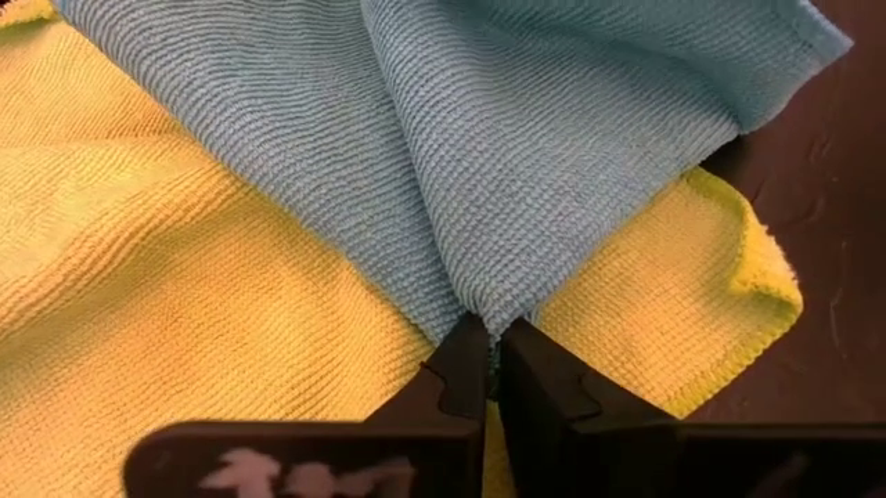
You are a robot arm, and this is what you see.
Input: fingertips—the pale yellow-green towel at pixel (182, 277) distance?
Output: 3.3 in
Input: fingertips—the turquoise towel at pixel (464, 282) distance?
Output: 0.6 in
